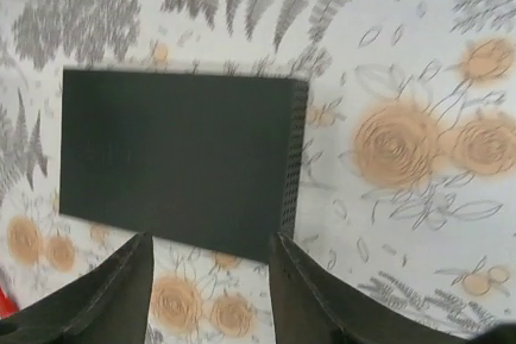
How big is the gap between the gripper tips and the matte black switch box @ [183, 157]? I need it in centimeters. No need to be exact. The gap is 12 centimeters.
